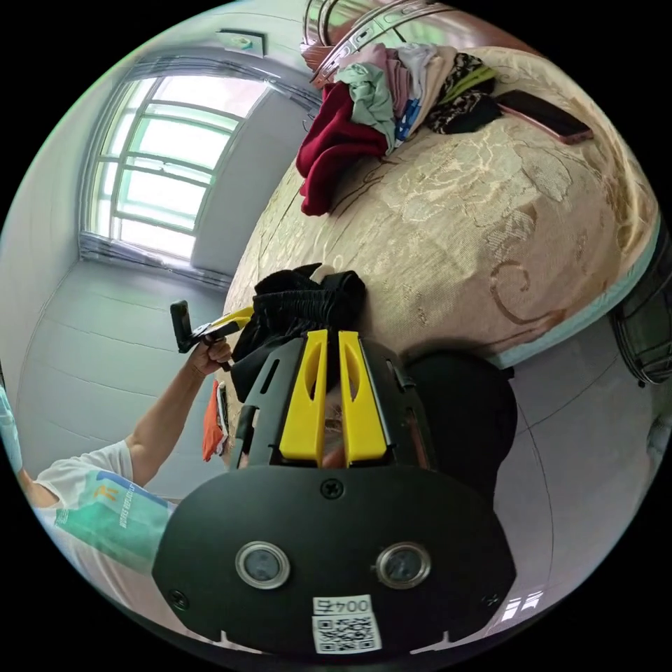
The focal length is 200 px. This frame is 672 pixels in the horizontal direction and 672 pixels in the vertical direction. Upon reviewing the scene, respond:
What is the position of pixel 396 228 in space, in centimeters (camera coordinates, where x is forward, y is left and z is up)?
(33.4, -11.1, 22.0)

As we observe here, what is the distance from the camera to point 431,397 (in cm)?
23.2

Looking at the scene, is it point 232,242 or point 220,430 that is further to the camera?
point 232,242

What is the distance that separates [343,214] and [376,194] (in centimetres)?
13.3

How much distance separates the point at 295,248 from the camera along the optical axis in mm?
767

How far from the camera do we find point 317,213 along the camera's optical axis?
22.17 inches

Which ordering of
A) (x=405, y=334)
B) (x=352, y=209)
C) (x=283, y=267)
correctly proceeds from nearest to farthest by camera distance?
(x=405, y=334), (x=352, y=209), (x=283, y=267)

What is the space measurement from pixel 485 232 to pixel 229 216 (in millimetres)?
3355

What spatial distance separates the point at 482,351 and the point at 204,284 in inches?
164.30

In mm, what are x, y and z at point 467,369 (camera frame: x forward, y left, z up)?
(229, -170, -35)

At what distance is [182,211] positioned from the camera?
86.29 inches

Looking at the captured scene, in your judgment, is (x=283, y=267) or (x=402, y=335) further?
(x=283, y=267)

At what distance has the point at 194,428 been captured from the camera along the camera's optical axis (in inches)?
84.02

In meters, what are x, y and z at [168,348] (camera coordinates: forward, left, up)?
(2.366, 2.614, -0.079)

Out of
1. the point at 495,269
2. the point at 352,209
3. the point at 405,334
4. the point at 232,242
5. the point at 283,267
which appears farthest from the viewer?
the point at 232,242

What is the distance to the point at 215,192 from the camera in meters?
2.043

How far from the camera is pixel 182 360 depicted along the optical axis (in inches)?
95.93

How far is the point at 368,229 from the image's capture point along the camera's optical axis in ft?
1.327

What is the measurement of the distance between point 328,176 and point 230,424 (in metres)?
1.461

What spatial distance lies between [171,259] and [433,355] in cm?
434.3

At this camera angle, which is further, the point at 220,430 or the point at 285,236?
the point at 220,430

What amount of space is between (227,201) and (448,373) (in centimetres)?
337.2

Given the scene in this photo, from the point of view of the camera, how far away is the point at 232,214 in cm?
235.8
